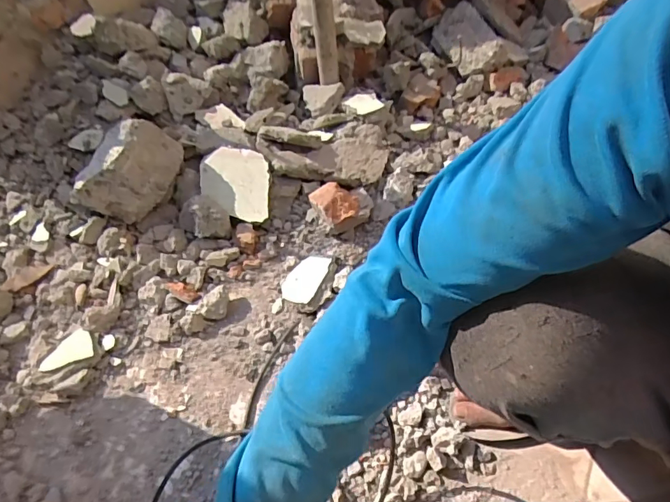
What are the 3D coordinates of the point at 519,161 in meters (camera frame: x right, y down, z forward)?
(0.102, -0.050, 0.261)

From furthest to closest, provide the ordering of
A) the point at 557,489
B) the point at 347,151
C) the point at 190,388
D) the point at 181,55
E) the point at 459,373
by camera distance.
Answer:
the point at 181,55 > the point at 347,151 > the point at 190,388 > the point at 557,489 > the point at 459,373

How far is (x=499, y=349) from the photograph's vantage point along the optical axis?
0.289m

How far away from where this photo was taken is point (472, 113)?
1.039m

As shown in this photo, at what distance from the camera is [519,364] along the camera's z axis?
0.918 feet

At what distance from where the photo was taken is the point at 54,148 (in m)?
0.949

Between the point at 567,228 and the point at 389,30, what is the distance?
1.109m

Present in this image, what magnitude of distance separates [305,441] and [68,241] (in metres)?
0.760

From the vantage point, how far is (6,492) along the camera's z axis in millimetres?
638

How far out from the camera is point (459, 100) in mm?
1055

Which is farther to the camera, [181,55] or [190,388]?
[181,55]

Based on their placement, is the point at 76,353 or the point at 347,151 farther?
the point at 347,151

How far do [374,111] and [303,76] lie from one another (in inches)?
8.18

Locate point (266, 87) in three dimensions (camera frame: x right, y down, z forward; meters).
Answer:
(-0.144, -0.343, 0.988)

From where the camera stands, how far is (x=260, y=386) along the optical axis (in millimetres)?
717

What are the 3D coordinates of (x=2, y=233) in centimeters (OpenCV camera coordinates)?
(-63.2, -3.3, 89.2)

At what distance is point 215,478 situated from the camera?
0.641 metres

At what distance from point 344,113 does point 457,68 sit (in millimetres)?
298

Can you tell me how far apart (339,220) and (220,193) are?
229 millimetres

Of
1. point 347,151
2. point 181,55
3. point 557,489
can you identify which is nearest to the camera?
point 557,489

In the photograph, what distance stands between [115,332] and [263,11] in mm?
847

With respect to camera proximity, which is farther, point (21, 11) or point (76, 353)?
point (21, 11)

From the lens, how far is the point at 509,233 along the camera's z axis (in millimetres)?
265
